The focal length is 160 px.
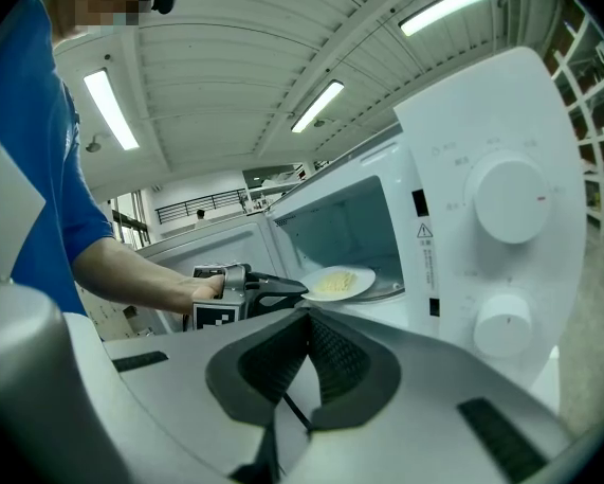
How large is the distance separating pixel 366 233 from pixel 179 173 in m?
3.806

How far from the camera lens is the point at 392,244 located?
15.88 inches

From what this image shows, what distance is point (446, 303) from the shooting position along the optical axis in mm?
88

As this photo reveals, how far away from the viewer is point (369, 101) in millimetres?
2279

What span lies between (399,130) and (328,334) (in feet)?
0.502

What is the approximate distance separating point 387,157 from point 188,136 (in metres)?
3.174

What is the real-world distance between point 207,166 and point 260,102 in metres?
1.866

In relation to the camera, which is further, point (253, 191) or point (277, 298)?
point (253, 191)

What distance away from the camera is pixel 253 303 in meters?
0.243

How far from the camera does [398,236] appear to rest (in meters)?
0.136

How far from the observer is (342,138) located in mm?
3584

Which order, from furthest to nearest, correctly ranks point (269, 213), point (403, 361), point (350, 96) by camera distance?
point (350, 96), point (269, 213), point (403, 361)

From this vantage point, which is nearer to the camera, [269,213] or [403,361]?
[403,361]

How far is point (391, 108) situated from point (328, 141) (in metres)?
1.769

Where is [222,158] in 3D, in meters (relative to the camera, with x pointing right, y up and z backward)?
(-1.782, 1.836, -3.078)

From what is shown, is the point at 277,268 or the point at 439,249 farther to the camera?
the point at 277,268

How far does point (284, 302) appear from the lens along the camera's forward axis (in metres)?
0.273

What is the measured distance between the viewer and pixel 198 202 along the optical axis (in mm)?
3652

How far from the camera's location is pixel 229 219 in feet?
1.079

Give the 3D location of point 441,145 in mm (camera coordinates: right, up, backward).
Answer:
(76, 51, -60)

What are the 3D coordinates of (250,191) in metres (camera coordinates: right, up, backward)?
(-1.007, 0.973, -2.913)

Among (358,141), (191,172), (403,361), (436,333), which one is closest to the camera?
(403,361)

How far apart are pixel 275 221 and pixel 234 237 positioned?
100 mm
